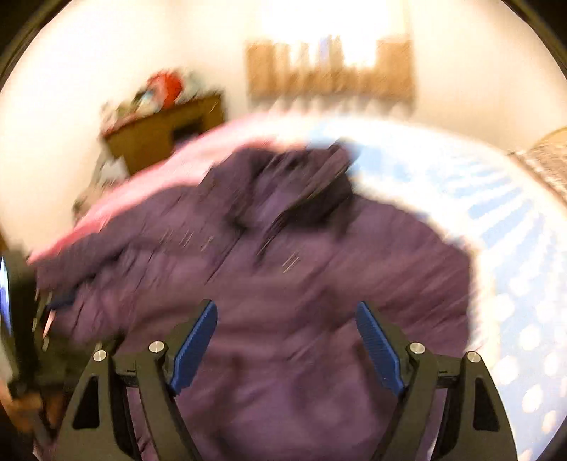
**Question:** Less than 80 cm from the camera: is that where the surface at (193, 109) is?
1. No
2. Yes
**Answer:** 1.

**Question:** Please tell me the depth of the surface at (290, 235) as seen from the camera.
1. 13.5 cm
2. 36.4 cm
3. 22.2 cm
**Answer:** 3.

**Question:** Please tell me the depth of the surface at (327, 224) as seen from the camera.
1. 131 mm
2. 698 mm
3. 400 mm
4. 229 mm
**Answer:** 4.

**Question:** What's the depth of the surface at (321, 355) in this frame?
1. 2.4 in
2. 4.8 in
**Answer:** 2.

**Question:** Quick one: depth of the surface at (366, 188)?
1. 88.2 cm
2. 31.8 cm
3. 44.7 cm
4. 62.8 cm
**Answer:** 2.

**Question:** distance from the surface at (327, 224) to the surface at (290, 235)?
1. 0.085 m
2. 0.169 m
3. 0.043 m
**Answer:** 3.

